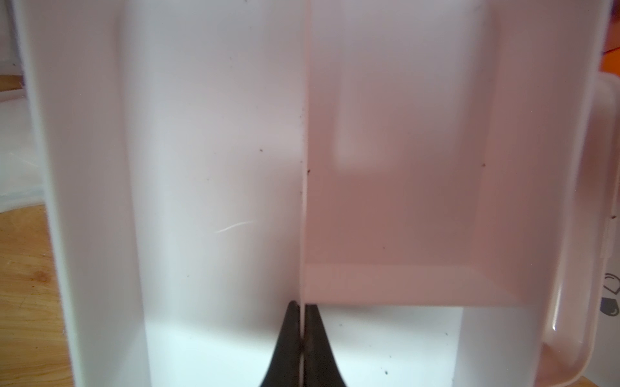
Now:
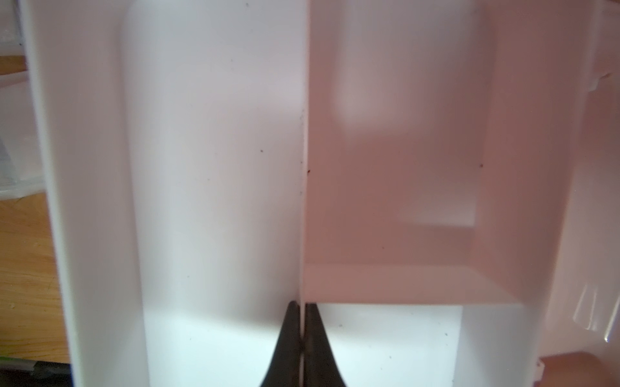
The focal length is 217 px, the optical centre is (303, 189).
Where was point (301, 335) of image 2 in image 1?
on the gripper
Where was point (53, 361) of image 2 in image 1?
out of view
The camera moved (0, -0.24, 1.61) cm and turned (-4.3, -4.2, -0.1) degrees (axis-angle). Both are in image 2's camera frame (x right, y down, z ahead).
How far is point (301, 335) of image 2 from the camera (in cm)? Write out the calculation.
Same point in image 1: it moves with the camera, so can't triangulate
Estimated depth ≈ 7.8 cm
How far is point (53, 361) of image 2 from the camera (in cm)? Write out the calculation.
Same point in image 1: out of view, so can't triangulate
Estimated depth ≈ 22.4 cm
